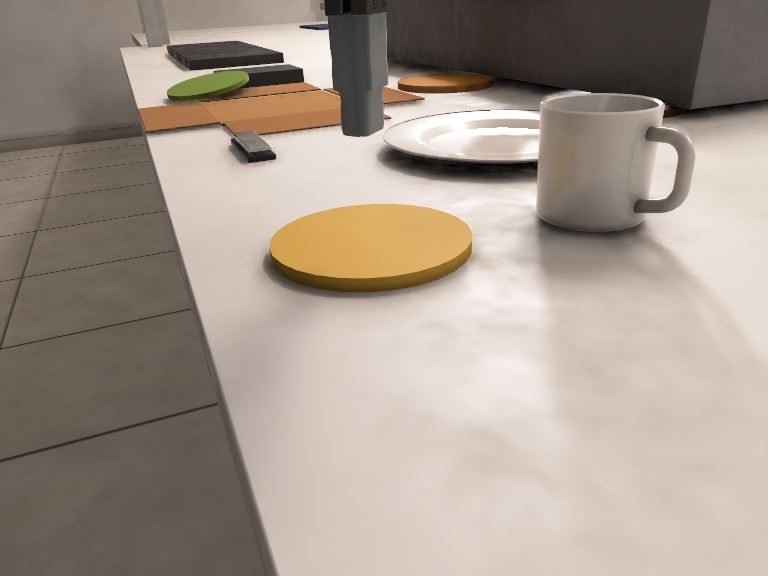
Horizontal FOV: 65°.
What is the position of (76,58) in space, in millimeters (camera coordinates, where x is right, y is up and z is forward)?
(-2318, 1730, 4580)

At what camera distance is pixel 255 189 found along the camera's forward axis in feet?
2.025

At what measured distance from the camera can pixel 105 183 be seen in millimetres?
3655

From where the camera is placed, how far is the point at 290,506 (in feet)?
0.759

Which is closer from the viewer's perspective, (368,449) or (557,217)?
(368,449)

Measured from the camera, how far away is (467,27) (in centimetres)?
126.2

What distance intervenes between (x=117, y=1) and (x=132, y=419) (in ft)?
13.444

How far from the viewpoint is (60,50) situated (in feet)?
14.834

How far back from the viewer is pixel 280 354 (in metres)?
0.330

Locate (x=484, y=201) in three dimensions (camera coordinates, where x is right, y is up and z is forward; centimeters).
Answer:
(9.1, 7.8, 55.0)

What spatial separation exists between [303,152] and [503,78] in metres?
0.684

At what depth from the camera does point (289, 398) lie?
29.4cm

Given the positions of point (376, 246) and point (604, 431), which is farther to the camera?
point (376, 246)

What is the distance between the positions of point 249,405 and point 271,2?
5295mm

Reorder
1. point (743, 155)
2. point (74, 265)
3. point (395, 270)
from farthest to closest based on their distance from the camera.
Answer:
point (74, 265) > point (743, 155) > point (395, 270)

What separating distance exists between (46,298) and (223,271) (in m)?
2.131

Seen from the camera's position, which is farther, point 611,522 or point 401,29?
point 401,29

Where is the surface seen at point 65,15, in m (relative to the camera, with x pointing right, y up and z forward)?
(-2.333, 1.996, 4.450)

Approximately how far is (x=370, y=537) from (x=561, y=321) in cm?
18.3

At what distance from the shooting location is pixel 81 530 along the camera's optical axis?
48.82 inches

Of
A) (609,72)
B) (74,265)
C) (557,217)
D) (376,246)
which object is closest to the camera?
(376,246)

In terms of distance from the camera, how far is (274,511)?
0.753 ft

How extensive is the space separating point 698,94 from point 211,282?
0.720m
